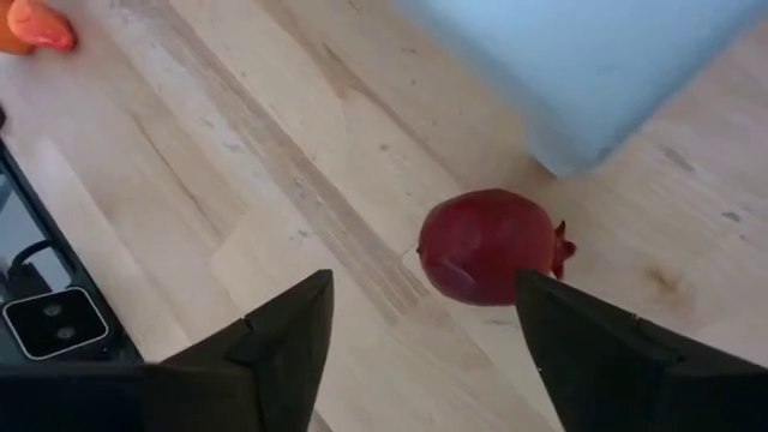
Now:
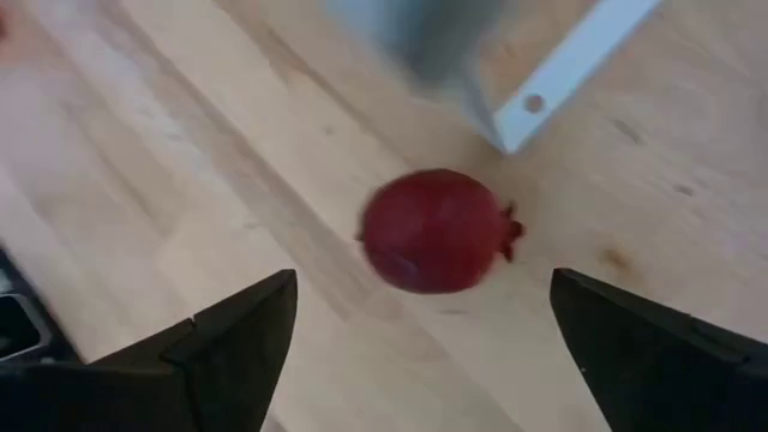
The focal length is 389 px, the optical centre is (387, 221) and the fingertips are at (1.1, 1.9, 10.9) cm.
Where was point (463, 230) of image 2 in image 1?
[520, 247]
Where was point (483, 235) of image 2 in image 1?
[538, 253]
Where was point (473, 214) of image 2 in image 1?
[527, 231]
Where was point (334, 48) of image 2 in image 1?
[391, 69]
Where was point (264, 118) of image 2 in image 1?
[321, 132]
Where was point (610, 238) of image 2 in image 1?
[655, 259]
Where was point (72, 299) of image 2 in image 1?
[131, 294]
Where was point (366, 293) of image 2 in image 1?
[413, 301]
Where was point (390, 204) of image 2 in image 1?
[450, 219]
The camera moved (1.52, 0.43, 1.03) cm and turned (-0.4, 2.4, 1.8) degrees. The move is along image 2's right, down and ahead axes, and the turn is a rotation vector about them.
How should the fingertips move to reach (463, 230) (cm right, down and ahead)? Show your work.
Match in image 1: (520, 247)
Lens distortion: small
Corrected for the turn = (520, 247) rotated by (0.4, -2.4, -1.8) degrees = (503, 240)
Parallax in x = 503 - 463 = 40 px
Pixels from centre = 503 - 387 = 116 px
Depth = (focal length * move right - pixels from centre * move ahead) / parallax = (389 * 1.52 - 116 * 1.03) / 40 = (591.28 - 119.48) / 40 = 471.8 / 40 = 11.8 cm
Right of the camera = (x - centre x) * depth / focal length = (463 - 387) * 11.8 / 389 = 2.3 cm
Down from the camera = (y - centre y) * depth / focal length = (230 - 221) * 11.8 / 389 = 0.3 cm
From the fingertips = (right, down, depth) - fingertips = (2.3, 0.3, 11.8) - (1.1, 1.9, 10.9) = (1.2, -1.6, 0.9) cm
Between the fingers? maybe
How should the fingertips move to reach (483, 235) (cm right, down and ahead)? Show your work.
Match in image 1: (538, 253)
Lens distortion: small
Corrected for the turn = (538, 253) rotated by (0.4, -2.4, -1.8) degrees = (520, 245)
Parallax in x = 520 - 483 = 37 px
Pixels from centre = 520 - 387 = 133 px
Depth = (focal length * move right - pixels from centre * move ahead) / parallax = (389 * 1.52 - 133 * 1.03) / 37 = (591.28 - 136.99) / 37 = 454.29 / 37 = 12.3 cm
Right of the camera = (x - centre x) * depth / focal length = (483 - 387) * 12.3 / 389 = 3.0 cm
Down from the camera = (y - centre y) * depth / focal length = (235 - 221) * 12.3 / 389 = 0.4 cm
From the fingertips = (right, down, depth) - fingertips = (3.0, 0.4, 12.3) - (1.1, 1.9, 10.9) = (1.9, -1.5, 1.4) cm
Between the fingers? no
